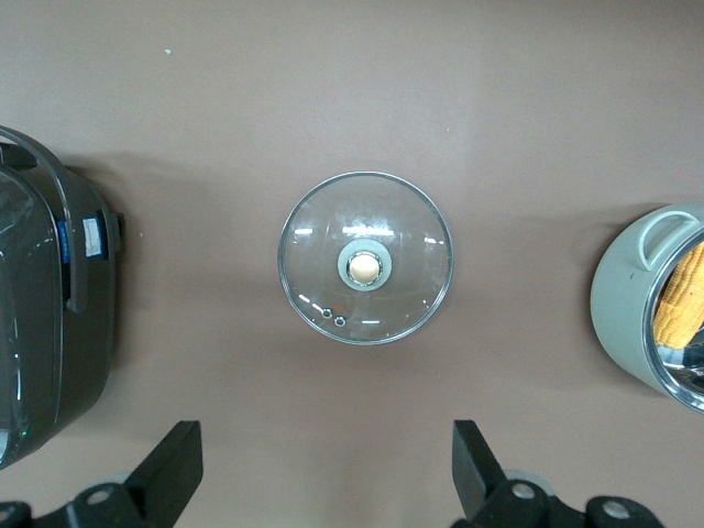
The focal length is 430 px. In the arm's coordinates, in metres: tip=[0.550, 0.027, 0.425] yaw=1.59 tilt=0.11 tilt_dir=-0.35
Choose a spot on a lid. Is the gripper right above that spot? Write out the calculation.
Lid: at (365, 248)
Spot straight below the gripper: (359, 260)
Offset right in the image ≈ 0.007 m
Offset up in the image ≈ 0.011 m
Image right, in the arm's axes = (cos(yaw), sin(yaw)) = (cos(1.59), sin(1.59)) = (-0.019, 1.000)
Image up, in the arm's axes = (-sin(yaw), cos(yaw)) = (-1.000, -0.019)
Move = offset right · image right + offset up · image up = 0.007 · (-0.019, 1.000) + 0.011 · (-1.000, -0.019) = (-0.011, 0.007) m
New position = tip + move = (0.550, 0.027) + (-0.011, 0.007) = (0.539, 0.034) m
Length of the move = √((-0.011)² + 0.007²) = 0.013 m
Lined up (within 0.02 m)? 0.013 < 0.02, so yes
